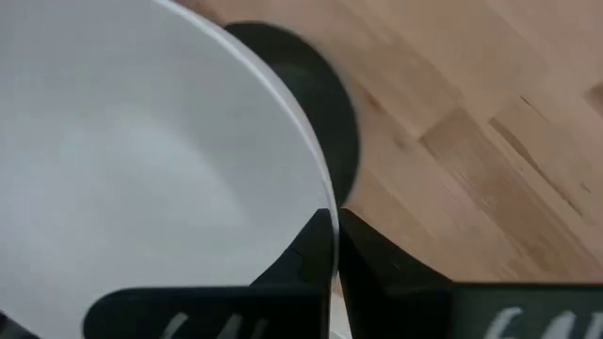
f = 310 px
The camera sees the point at column 26, row 304 at a depth of 15.0 centimeters.
The camera sees the point at column 13, row 51 at a depth of 11.8 centimeters.
The camera sees the point at column 87, row 220 at a depth of 15.2 centimeters.
The camera sees the point at column 405, row 152 at a depth of 23.9 centimeters.
The camera sees the point at column 124, row 248 at a depth of 15.6 centimeters.
The camera sees the point at column 318, row 72 at a depth of 24.6 centimeters.
Between the point at column 318, row 72 and the point at column 105, row 275, the distance is 19.8 centimeters.
Going straight from the point at column 26, row 304 to the point at column 13, row 51 covers 12.0 centimeters.
